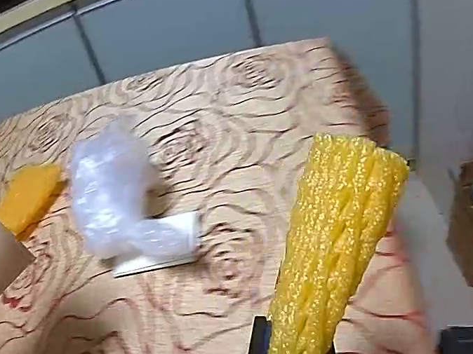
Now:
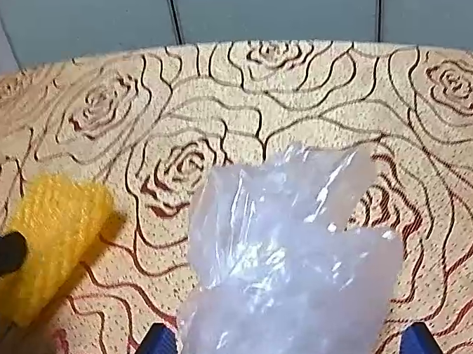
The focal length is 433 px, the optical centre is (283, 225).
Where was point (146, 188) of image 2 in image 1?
hidden
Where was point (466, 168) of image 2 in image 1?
[241, 114]
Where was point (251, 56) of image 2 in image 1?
[130, 86]
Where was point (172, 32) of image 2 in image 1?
[98, 81]
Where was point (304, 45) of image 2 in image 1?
[162, 72]
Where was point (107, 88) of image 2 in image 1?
[48, 124]
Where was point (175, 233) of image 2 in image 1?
hidden
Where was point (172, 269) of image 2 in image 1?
hidden
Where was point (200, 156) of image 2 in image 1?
hidden
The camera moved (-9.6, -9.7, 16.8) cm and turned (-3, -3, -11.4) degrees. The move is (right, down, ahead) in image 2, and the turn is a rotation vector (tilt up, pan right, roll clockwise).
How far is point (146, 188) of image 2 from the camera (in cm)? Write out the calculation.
Same point in image 1: hidden, so can't triangulate
Depth: about 22.8 cm
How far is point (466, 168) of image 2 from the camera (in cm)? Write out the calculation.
Same point in image 1: (241, 114)
Lens distortion: too large to triangulate
Depth: about 21.9 cm
